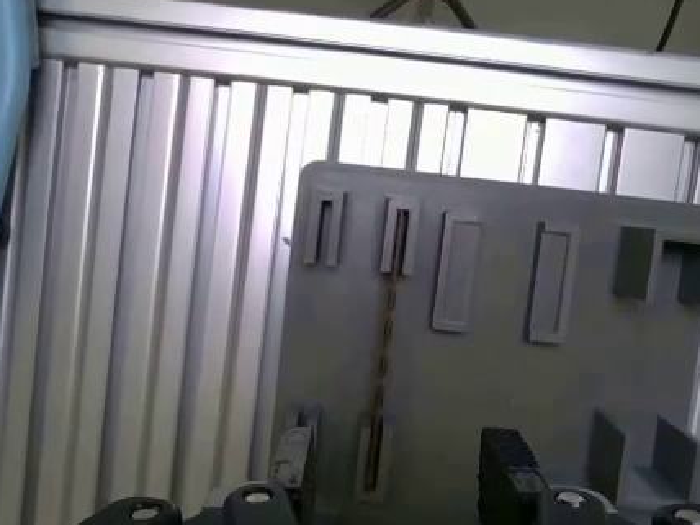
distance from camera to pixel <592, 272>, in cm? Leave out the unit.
31.8
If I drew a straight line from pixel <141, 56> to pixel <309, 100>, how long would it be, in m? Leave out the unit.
0.089
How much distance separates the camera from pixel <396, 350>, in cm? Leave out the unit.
32.4
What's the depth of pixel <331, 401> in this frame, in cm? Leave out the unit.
32.8
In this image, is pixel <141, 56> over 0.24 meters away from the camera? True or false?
True.
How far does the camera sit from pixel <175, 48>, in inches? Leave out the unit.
12.7
